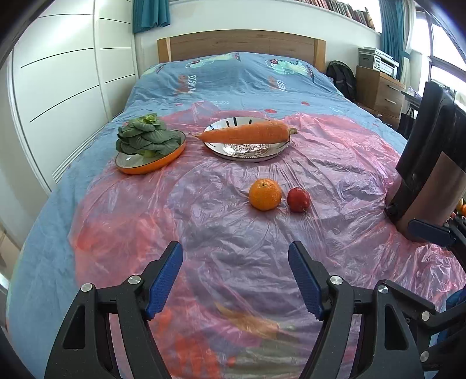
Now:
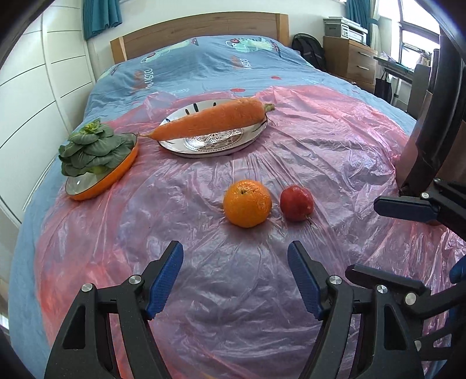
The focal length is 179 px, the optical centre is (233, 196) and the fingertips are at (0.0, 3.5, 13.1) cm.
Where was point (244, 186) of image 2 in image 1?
[265, 181]
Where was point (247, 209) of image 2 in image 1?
[264, 197]
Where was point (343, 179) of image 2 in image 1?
[337, 191]
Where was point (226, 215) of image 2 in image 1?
[249, 200]
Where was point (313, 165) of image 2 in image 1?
[316, 178]
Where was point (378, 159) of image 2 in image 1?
[372, 182]
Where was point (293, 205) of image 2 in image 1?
[295, 200]
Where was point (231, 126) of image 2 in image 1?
[262, 141]
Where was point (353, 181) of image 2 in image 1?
[345, 194]
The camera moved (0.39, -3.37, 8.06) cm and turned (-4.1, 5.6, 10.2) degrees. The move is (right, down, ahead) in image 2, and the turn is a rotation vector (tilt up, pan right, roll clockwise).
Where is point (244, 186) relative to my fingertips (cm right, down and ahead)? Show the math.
Same point in image 1: (265, 181)
Lens distortion: small
With the camera's turn undone = (265, 181) rotated by (4.1, -5.6, -10.2) degrees = (243, 164)
Shift in y = 164 − 186 = -22 px
Pixels from centre = 164 − 196 = -32 px
Depth = (focal length × move down − pixels from centre × move ahead) ÷ shift = (179 × (-3.37) − (-32) × 8.06) ÷ (-22) = (-603.23 − (-257.92)) ÷ (-22) = -345.31 ÷ (-22) = 15.7 cm
Right of the camera = (x − centre x) × depth ÷ focal length = (244 − 233) × 15.7 ÷ 179 = 1.0 cm
Down from the camera = (y − centre y) × depth ÷ focal length = (186 − 196) × 15.7 ÷ 179 = -0.9 cm
Offset = (right, down, depth) − fingertips = (1.0, -0.9, 15.7) − (0.0, 3.5, 13.1) = (1.0, -4.4, 2.6) cm
Between the fingers? no
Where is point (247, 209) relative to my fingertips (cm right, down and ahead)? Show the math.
Same point in image 1: (264, 197)
Lens distortion: small
With the camera's turn undone = (264, 197) rotated by (4.1, -5.6, -10.2) degrees = (245, 180)
Shift in y = 180 − 209 = -29 px
Pixels from centre = 180 − 196 = -16 px
Depth = (focal length × move down − pixels from centre × move ahead) ÷ shift = (179 × (-3.37) − (-16) × 8.06) ÷ (-29) = (-603.23 − (-128.96)) ÷ (-29) = -474.27 ÷ (-29) = 16.4 cm
Right of the camera = (x − centre x) × depth ÷ focal length = (247 − 233) × 16.4 ÷ 179 = 1.3 cm
Down from the camera = (y − centre y) × depth ÷ focal length = (209 − 196) × 16.4 ÷ 179 = 1.2 cm
Offset = (right, down, depth) − fingertips = (1.3, 1.2, 16.4) − (0.0, 3.5, 13.1) = (1.3, -2.3, 3.3) cm
Between the fingers? no
